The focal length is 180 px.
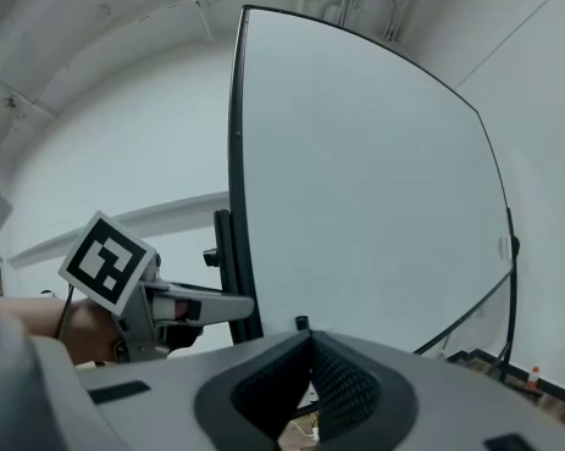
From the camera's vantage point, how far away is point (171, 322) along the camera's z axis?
6.38 inches

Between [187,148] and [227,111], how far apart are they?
33.7cm

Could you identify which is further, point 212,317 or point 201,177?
point 201,177

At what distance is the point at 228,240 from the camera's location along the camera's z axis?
251 millimetres

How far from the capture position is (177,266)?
3.313 ft

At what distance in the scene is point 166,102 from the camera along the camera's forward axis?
1.133m

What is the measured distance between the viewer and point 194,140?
1.059 m

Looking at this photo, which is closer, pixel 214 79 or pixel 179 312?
pixel 179 312

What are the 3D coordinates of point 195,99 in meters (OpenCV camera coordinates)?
(-0.618, -0.864, 1.118)

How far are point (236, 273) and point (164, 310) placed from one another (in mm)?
108

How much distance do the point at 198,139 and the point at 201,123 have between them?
0.120 m

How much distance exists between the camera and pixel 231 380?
0.057 meters

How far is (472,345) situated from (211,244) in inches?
80.97

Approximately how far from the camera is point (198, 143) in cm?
105.5

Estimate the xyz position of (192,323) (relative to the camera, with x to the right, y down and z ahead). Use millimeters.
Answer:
(-98, 100, 173)

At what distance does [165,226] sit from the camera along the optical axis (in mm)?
1040

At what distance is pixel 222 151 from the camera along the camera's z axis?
40.77 inches

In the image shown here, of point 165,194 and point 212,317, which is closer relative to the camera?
point 212,317

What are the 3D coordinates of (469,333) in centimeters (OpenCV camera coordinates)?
(138.4, 81.6, 81.5)

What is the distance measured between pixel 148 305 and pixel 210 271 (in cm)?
92.0

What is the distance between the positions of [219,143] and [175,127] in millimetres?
369
